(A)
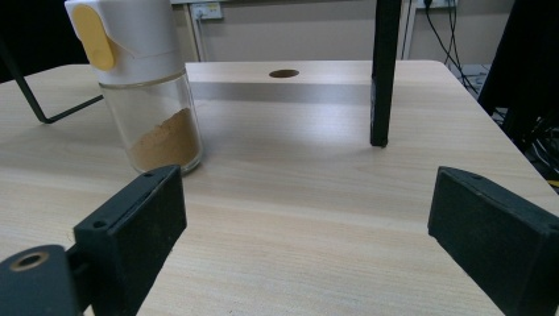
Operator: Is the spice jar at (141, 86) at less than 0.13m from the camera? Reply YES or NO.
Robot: NO.
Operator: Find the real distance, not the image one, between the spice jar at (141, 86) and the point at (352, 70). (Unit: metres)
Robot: About 0.426m.
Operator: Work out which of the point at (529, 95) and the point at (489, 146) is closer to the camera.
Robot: The point at (489, 146).
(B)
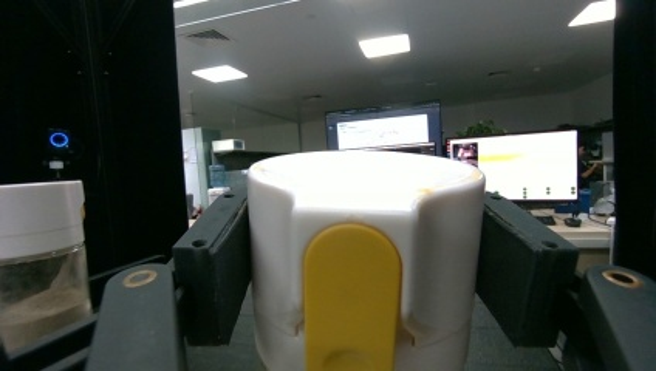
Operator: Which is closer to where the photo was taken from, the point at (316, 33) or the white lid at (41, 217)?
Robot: The white lid at (41, 217).
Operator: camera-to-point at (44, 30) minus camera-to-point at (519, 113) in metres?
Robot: About -4.524m.
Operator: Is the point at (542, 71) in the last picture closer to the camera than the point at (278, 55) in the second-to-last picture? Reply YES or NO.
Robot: NO.
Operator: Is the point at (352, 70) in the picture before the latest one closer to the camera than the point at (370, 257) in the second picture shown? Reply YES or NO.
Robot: NO.
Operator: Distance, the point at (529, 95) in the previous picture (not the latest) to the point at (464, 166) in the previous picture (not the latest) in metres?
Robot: About 1.091m.
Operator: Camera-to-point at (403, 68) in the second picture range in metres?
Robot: About 4.536m.
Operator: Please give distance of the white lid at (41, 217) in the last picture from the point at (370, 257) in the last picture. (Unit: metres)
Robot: About 0.220m.
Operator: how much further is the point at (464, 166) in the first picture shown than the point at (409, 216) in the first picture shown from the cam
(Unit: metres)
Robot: About 0.051m.
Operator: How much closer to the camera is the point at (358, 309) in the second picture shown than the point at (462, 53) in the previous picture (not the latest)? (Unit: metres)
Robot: 1.229m.
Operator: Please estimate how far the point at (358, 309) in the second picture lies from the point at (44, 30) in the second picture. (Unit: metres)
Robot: About 1.557m.
